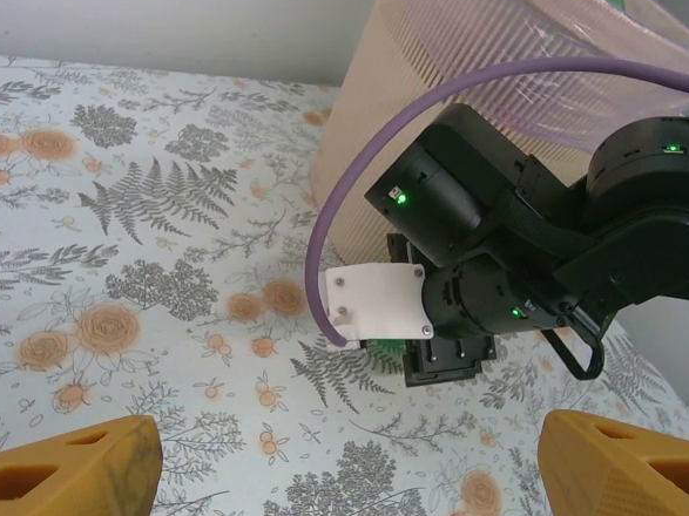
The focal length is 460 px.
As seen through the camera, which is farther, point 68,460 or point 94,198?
point 94,198

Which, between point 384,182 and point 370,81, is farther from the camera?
point 370,81

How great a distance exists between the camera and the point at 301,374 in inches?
14.94

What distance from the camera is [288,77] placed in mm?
712

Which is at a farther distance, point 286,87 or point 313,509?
point 286,87

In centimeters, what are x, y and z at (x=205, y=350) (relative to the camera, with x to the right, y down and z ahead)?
(-10.8, 7.2, 35.7)

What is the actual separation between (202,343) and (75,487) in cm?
30.3

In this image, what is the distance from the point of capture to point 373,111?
0.398 m

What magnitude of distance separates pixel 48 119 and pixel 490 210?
1.365 feet

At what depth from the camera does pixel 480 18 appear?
0.295m

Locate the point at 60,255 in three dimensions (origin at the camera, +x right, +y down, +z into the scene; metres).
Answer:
(-0.219, -0.002, 0.352)

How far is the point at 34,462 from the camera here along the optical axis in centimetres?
7.1

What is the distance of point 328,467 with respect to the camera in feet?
1.121

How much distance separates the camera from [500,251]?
232 millimetres

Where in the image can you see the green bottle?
(387, 344)

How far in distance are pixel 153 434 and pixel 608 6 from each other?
307mm

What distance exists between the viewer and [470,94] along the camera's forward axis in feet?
1.051

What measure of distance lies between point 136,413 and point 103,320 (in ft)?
0.246
